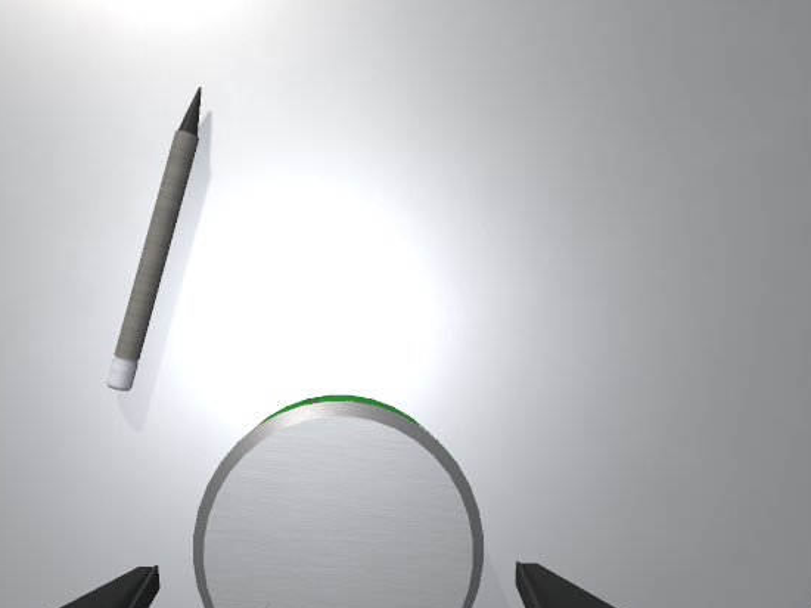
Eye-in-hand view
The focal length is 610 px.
(1) How much should the claw move across and up or down to aim at the pen (inches)?
Solution: Left 2.5 inches, then up 3.1 inches.
(2) How much should the claw move across and up or down to aim at point column 491, row 474 (inches)?
Solution: Right 2.0 inches, then up 0.1 inches.
(3) Which lies nearer to the arm's fingertips, the can or point column 89, row 523?
Solution: The can.
(4) Give the along-axis distance from the fingertip plane to the pen. (Unit: inches)
Solution: Approximately 2.4 inches.
(5) What's the distance from my viewpoint to point column 491, row 474 (inches)?
Solution: Approximately 8.2 inches.
